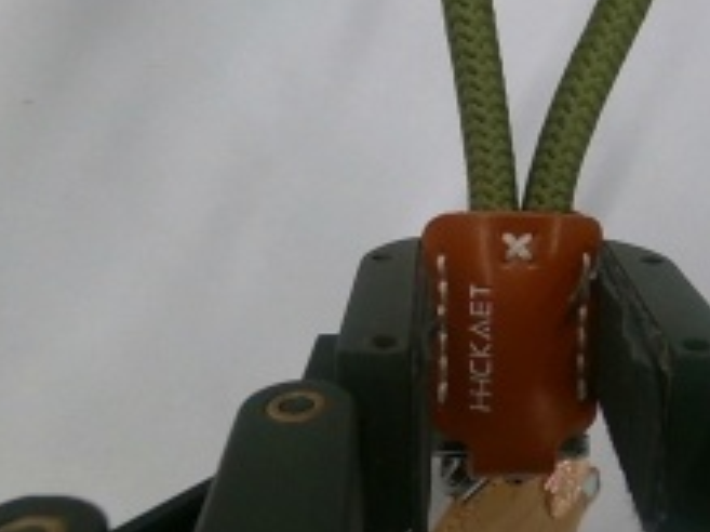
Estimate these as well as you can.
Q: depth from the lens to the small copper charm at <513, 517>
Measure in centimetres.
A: 16.3 centimetres.
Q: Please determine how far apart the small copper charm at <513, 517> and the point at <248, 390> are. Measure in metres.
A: Estimated: 0.073 metres.
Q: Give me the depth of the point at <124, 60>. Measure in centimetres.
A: Approximately 19.2 centimetres.
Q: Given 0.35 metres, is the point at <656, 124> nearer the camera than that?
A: Yep.
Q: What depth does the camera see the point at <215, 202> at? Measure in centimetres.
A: Estimated at 18.6 centimetres.
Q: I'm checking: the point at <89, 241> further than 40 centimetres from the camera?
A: Nope.
